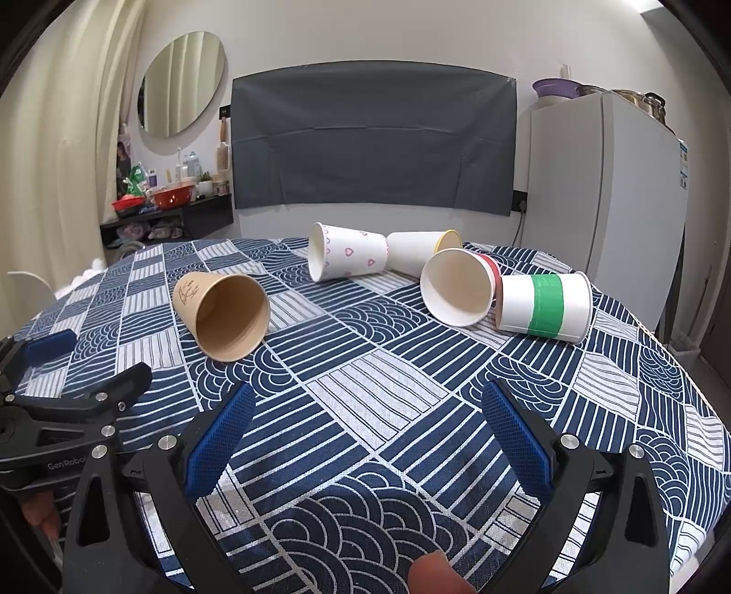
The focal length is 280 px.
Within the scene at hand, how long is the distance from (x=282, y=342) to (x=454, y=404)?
5.85 inches

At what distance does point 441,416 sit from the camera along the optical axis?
0.536 ft

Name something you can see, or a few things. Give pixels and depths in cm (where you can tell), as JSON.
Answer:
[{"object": "white fridge", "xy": [603, 206]}, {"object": "blue patterned tablecloth", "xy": [375, 375], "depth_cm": 20.0}]

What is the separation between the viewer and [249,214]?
1.085 metres

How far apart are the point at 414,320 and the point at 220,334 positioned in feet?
0.602

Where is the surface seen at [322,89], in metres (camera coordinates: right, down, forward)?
(-0.154, -0.809, 0.825)

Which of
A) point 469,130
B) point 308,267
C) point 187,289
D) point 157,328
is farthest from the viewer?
point 469,130

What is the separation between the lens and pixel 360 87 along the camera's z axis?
2.664 ft

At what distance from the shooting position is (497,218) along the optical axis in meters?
0.999

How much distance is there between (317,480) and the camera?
0.123m

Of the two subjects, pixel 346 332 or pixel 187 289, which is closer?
pixel 187 289

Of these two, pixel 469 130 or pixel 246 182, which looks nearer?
pixel 469 130

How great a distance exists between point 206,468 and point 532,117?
1.280 meters

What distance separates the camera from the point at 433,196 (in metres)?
0.984

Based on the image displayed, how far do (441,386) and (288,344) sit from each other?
0.420 ft

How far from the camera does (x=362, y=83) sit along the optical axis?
0.804m

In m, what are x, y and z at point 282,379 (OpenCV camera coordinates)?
(-0.059, 0.055, 0.192)

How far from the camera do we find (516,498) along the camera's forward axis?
4.13 inches
